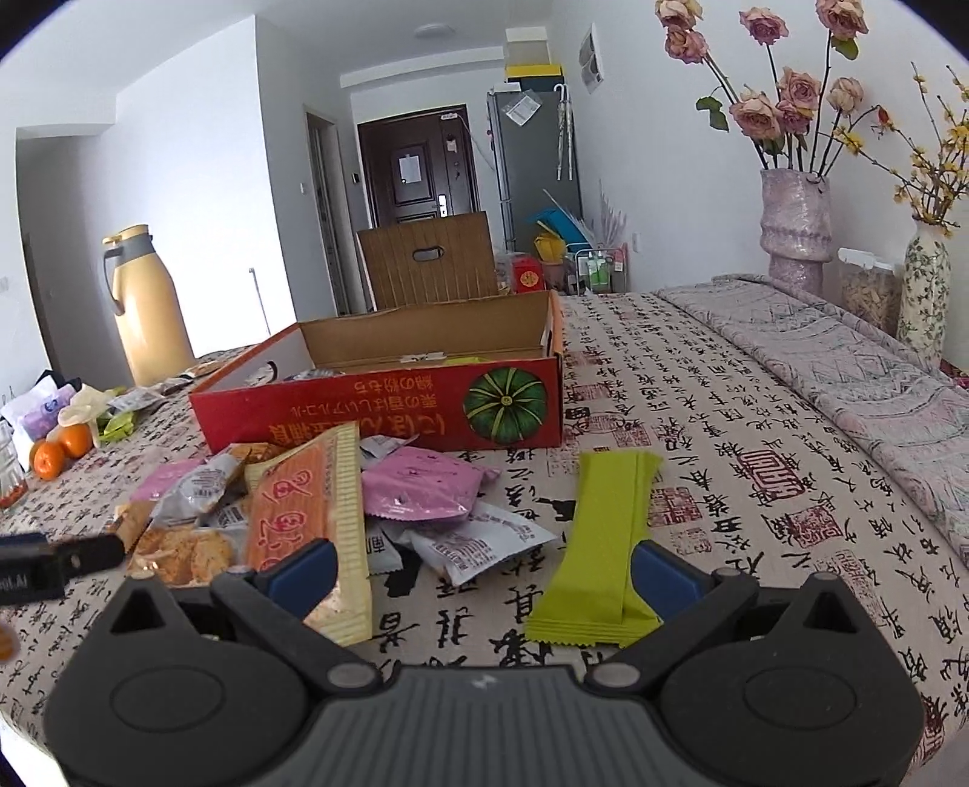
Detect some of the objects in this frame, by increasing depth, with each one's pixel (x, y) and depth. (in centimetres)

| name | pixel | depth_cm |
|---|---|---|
| white snack packet | [460, 551] | 20.8 |
| white snack packet | [383, 557] | 23.1 |
| pink snack packet | [411, 484] | 23.9 |
| orange snack packet | [312, 491] | 24.3 |
| white snack packet | [197, 494] | 25.7 |
| white snack packet | [373, 449] | 28.7 |
| red cardboard box | [484, 373] | 29.5 |
| pink snack packet | [165, 477] | 31.2 |
| white snack packet | [137, 399] | 51.1 |
| beige thermos jug | [152, 332] | 63.2 |
| brown wooden chair | [449, 258] | 123.9 |
| red cardboard box | [527, 271] | 191.7 |
| gray refrigerator | [526, 155] | 258.5 |

